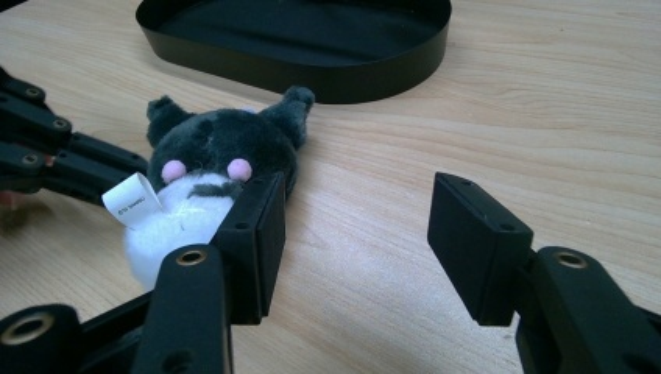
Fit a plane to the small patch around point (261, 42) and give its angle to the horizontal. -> 1 deg.
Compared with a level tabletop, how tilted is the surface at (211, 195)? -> 18 deg.
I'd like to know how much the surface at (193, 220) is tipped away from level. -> 31 deg.
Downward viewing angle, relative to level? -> 50 deg.
